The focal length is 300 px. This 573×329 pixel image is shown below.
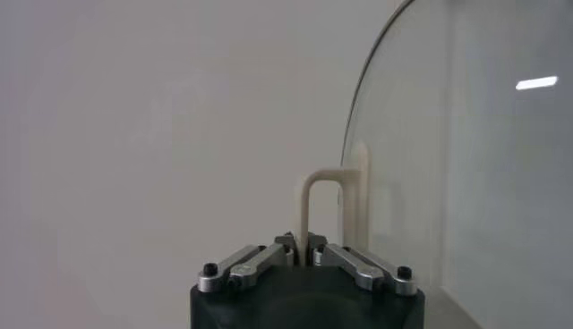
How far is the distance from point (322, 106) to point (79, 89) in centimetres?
50.9

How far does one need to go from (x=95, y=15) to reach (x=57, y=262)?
534 mm

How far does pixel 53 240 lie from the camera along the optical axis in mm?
640

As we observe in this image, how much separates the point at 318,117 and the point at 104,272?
0.567m

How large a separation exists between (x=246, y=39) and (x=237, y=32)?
23 millimetres

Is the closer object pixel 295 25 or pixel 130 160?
pixel 295 25

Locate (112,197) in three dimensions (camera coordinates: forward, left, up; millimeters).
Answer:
(623, 374, -67)

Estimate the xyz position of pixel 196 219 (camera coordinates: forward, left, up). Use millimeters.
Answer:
(614, 191, -112)

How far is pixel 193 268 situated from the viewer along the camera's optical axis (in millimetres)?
622

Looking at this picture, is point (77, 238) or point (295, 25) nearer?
point (295, 25)

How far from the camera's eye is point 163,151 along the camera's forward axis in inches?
23.95

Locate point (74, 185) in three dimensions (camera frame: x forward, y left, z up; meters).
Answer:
(0.628, 0.460, -0.042)

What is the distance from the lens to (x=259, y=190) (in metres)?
0.600

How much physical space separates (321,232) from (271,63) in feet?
1.159

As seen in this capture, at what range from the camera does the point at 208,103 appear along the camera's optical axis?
59.4cm

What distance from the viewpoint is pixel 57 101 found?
0.618 metres

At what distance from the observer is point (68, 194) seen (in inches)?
24.84

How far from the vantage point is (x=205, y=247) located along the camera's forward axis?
0.616 meters

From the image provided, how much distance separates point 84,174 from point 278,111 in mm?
438

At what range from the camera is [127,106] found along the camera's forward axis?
0.607 m
